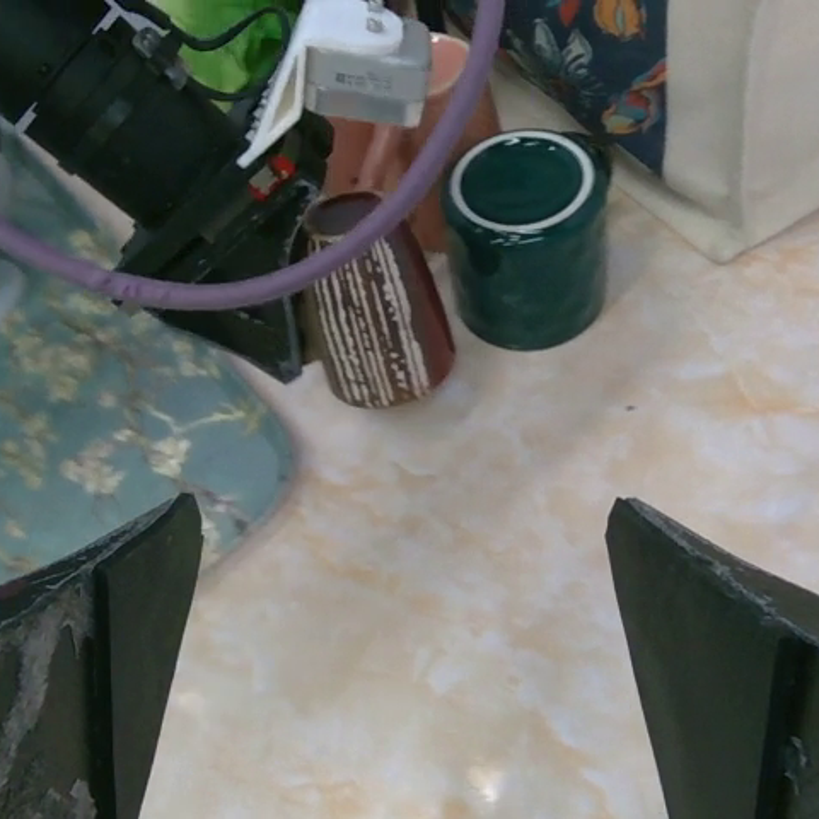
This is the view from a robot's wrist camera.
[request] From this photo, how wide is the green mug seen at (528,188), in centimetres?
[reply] 7.7 cm
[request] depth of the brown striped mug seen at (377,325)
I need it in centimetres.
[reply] 32.2 cm
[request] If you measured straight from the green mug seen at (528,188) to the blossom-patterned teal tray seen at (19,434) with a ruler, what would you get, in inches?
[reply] 12.7 in
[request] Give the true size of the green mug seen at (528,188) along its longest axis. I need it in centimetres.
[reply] 11.4 cm
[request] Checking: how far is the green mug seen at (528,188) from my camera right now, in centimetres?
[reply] 35.9 cm
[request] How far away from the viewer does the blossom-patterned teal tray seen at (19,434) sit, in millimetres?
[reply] 432 mm
